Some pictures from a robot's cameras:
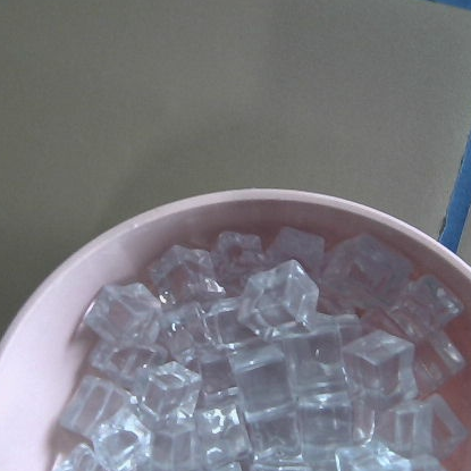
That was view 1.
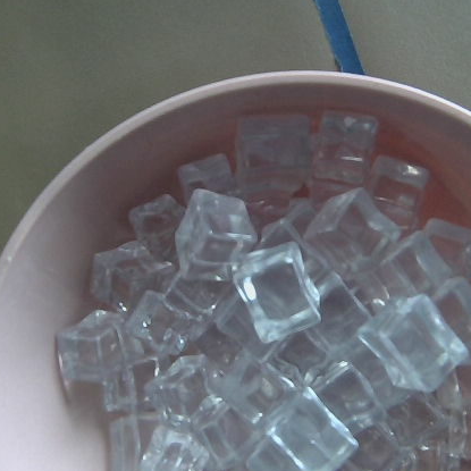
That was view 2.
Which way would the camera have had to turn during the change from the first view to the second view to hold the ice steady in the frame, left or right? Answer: right
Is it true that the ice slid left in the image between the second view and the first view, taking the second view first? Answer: yes
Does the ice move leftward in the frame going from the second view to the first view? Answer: yes
